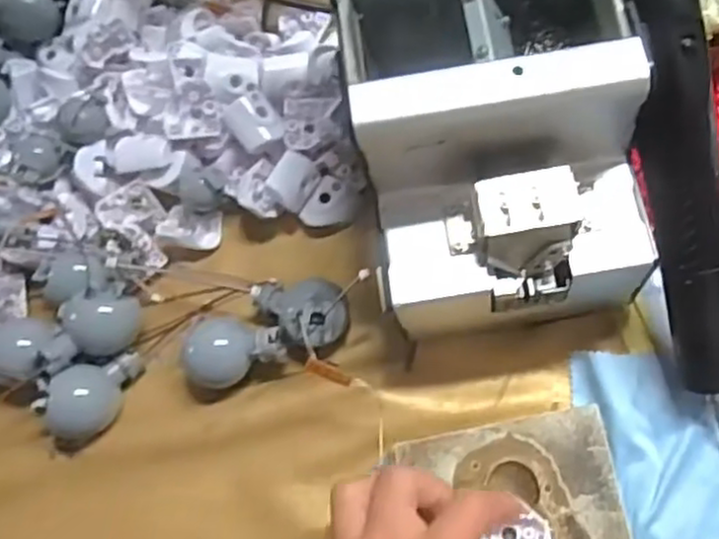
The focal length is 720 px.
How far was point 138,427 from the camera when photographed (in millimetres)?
413

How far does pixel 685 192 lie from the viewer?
1.031 feet

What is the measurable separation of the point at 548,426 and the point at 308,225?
7.07 inches

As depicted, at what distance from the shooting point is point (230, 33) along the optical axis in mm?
467

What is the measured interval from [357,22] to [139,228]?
0.618 ft

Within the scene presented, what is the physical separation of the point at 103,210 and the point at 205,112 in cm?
8.2

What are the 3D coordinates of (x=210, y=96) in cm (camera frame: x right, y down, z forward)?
(-8.4, -10.1, 42.9)

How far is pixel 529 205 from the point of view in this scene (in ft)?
1.02

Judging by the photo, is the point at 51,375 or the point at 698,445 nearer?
the point at 698,445

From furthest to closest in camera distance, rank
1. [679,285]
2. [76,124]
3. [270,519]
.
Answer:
[76,124]
[270,519]
[679,285]

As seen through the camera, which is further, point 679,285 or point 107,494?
point 107,494

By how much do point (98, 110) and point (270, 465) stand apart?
0.22m

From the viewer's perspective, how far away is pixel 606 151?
0.33m

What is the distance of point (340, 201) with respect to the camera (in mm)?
431

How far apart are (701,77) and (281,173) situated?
23.2cm

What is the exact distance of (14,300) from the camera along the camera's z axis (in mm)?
449

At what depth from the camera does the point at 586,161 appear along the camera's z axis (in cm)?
33.2

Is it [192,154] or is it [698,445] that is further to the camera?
[192,154]

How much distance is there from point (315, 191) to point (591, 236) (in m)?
0.17

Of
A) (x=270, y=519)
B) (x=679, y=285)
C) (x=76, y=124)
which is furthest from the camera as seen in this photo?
(x=76, y=124)

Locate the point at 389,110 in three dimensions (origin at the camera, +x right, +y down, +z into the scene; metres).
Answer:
(0.013, -0.065, 0.290)

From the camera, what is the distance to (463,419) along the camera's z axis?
380mm

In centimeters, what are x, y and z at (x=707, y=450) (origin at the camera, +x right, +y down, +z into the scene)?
(17.8, 9.3, 35.5)
